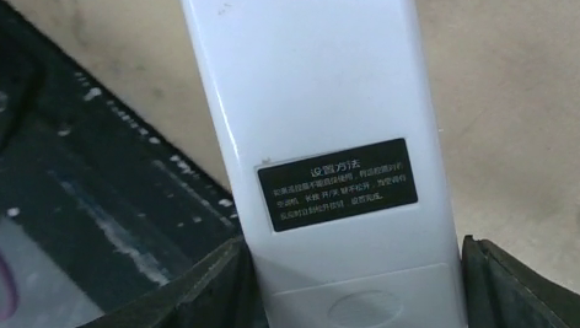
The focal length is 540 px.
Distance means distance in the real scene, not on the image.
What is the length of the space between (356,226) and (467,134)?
0.126 m

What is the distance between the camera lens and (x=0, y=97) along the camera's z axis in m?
0.364

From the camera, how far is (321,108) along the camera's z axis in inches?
4.95

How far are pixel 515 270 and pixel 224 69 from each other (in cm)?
7.8

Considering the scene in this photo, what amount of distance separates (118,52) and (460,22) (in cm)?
20.1

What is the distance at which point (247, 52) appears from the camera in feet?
0.410

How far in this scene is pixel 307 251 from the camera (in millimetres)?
135

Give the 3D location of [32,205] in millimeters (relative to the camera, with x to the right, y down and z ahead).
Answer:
(-160, 26, 364)

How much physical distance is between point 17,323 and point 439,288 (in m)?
0.334

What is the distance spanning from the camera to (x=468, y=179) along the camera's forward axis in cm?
23.7

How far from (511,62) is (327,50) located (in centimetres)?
13.5

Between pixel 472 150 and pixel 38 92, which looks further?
pixel 38 92

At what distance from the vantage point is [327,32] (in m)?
0.121

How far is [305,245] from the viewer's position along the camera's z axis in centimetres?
13.4

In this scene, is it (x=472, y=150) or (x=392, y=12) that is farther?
(x=472, y=150)

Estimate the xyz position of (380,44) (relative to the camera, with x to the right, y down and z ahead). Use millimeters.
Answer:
(21, -27, 120)

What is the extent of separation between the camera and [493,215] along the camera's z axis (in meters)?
0.233

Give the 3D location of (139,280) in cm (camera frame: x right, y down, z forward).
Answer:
(-8.5, 6.7, 32.7)

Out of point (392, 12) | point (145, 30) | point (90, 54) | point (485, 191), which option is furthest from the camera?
point (90, 54)

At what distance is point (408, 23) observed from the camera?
0.388 ft

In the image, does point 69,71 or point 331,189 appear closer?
point 331,189

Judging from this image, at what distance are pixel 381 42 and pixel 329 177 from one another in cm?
3.4

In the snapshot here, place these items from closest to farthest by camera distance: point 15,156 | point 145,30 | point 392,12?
point 392,12 < point 145,30 < point 15,156
